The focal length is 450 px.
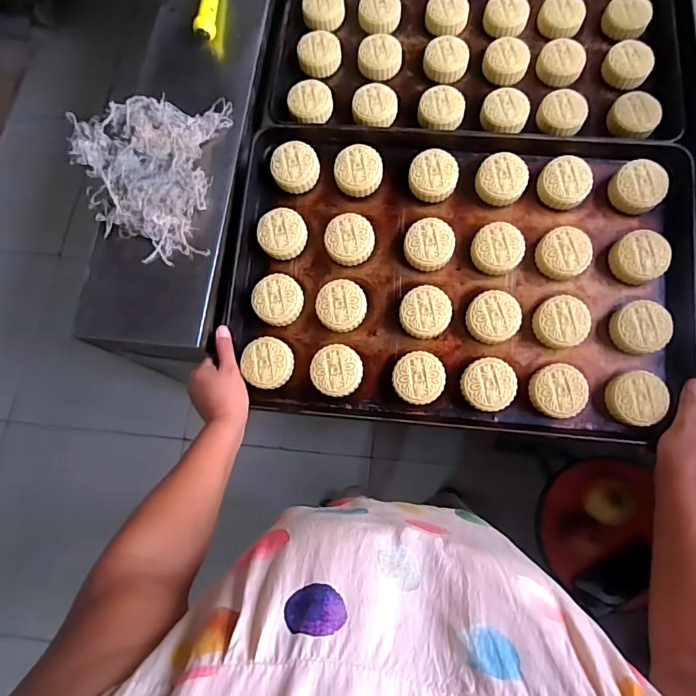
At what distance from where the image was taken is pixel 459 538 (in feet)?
1.12

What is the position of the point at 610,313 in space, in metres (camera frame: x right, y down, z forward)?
(0.345, -0.045, 0.574)

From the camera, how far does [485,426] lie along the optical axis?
0.58 metres

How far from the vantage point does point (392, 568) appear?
0.31m

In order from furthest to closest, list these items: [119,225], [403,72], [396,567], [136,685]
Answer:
[403,72] → [119,225] → [396,567] → [136,685]

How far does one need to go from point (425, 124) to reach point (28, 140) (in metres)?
1.80

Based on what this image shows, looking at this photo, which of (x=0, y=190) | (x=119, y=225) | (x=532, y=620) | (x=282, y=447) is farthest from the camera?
(x=0, y=190)

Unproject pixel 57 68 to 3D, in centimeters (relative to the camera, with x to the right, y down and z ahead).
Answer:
(-121.4, -117.2, 192.4)

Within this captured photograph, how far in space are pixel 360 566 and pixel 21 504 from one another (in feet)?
5.61

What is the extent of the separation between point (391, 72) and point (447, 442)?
1009 mm

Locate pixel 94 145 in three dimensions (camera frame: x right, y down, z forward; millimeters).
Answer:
(-335, -269, 608)

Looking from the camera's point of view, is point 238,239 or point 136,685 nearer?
point 136,685

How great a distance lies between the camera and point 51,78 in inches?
74.40

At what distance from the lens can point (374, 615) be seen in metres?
0.26

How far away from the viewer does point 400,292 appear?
61.1 cm

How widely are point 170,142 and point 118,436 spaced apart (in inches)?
57.22

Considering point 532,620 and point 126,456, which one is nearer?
point 532,620

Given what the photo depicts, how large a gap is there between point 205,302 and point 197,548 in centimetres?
30.1

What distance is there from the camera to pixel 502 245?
578 millimetres

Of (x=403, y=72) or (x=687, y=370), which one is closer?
(x=687, y=370)

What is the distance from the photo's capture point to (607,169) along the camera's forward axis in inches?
23.21

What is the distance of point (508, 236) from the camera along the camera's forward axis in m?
0.58

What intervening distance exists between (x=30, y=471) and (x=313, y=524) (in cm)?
163.2
